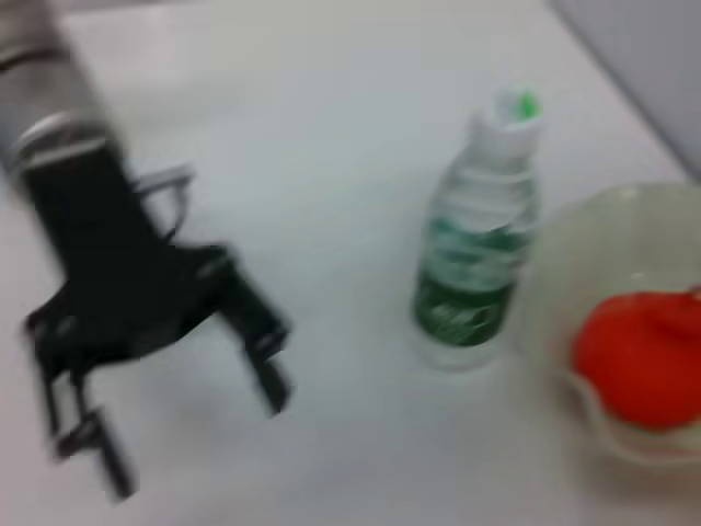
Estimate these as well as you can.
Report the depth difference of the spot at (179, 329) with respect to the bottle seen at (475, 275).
approx. -80 millimeters
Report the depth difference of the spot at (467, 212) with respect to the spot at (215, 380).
approx. -79 millimeters
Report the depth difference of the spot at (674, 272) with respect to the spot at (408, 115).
approx. -129 millimeters
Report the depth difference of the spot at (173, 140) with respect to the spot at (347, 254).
approx. 78 millimeters
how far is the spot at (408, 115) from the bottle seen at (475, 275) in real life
approx. 275 millimeters
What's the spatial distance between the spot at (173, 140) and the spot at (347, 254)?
approx. 193 millimeters
